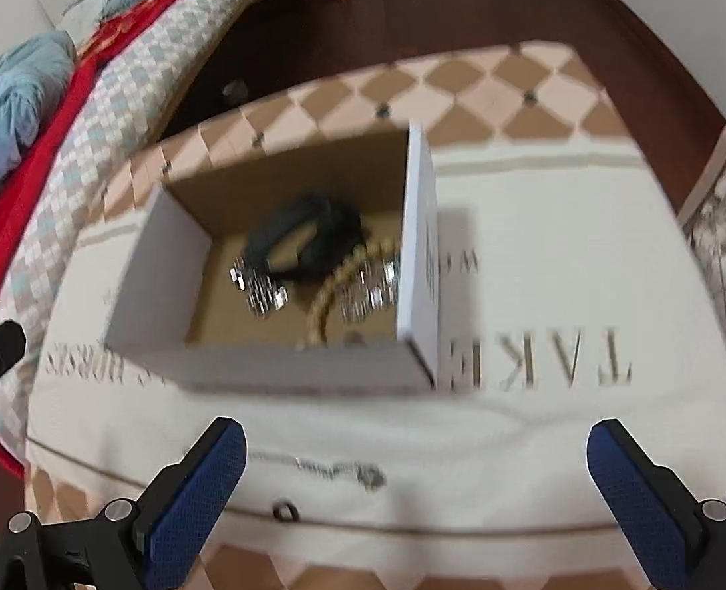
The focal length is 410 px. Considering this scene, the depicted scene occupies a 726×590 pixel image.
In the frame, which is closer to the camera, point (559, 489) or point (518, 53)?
point (559, 489)

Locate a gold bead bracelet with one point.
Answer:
(346, 279)

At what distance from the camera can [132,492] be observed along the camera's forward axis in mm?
231

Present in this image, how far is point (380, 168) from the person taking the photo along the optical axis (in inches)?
9.06

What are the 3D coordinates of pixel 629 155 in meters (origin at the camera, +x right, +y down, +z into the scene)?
(0.183, -0.101, 0.232)

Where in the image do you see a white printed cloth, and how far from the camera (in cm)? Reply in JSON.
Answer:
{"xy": [552, 432], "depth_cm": 17.5}

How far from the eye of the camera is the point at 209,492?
0.087 metres

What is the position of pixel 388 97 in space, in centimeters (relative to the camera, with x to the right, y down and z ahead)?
(1.8, -17.1, 32.7)

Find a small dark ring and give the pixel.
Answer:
[286,511]

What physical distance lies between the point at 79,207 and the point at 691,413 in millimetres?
680

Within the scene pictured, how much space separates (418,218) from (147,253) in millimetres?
176

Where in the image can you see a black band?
[306, 239]

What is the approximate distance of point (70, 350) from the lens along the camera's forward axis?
1.046ft

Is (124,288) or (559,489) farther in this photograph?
(124,288)

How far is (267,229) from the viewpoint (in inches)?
8.57

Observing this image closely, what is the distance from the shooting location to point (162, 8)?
778 millimetres

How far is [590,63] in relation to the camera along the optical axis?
90.7 cm

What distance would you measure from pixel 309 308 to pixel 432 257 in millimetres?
87

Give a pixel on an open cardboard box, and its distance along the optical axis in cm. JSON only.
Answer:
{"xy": [286, 368], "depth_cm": 18.8}

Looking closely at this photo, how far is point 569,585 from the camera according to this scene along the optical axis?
0.138m

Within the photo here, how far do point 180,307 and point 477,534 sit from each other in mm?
231

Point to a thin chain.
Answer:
(339, 468)

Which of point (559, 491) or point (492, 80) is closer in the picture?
point (559, 491)
